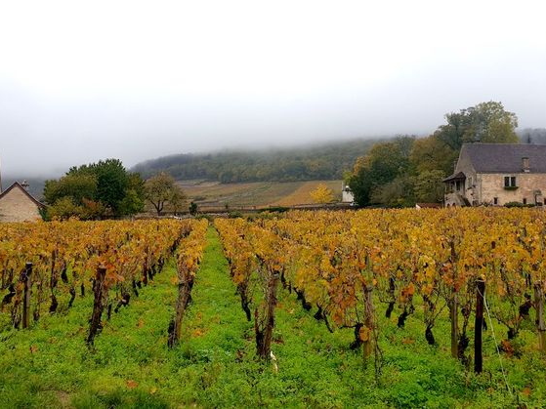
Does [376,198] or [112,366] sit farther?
[376,198]

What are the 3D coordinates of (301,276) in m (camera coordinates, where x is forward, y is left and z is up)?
(8.81, -0.59, -1.53)

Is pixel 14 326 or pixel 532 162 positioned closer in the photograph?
pixel 14 326

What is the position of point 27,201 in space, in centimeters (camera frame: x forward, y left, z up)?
(4047, 2416, 28)

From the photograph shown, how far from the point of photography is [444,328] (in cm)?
843

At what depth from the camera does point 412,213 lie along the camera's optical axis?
25.9m

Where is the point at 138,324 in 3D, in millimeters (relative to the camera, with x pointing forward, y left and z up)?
(8844, 2885, -2572)

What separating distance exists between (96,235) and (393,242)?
956 cm

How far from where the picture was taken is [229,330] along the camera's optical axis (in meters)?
8.35

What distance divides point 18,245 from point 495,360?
10809 mm

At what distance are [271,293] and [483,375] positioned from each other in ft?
11.6

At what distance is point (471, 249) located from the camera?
893cm

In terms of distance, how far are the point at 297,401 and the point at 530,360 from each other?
394 centimetres

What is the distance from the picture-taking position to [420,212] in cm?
2633

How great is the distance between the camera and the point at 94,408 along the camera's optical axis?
5.32 m

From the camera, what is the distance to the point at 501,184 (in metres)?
50.1

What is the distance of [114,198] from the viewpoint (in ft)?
163

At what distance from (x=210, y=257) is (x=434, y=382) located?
13.4 m

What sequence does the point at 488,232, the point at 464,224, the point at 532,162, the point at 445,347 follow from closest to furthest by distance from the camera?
the point at 445,347, the point at 488,232, the point at 464,224, the point at 532,162

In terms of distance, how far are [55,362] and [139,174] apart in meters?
55.0

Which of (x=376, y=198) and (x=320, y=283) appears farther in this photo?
(x=376, y=198)

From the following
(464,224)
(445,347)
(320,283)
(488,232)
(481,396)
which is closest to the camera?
(481,396)

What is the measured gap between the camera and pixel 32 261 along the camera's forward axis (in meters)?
9.96
